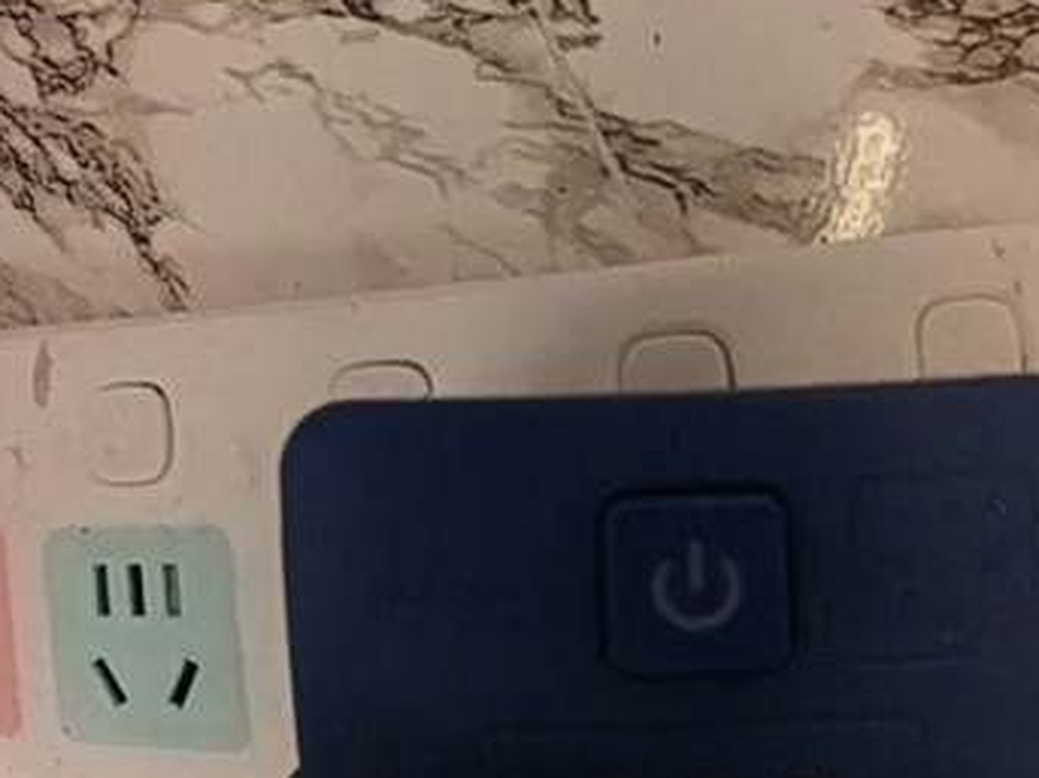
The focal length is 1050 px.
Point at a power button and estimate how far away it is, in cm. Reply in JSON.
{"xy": [695, 561], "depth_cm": 6.6}
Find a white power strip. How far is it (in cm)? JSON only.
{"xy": [56, 437], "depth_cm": 14.2}
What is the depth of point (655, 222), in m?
0.18
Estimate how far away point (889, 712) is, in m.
0.07
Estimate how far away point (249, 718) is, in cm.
13.2
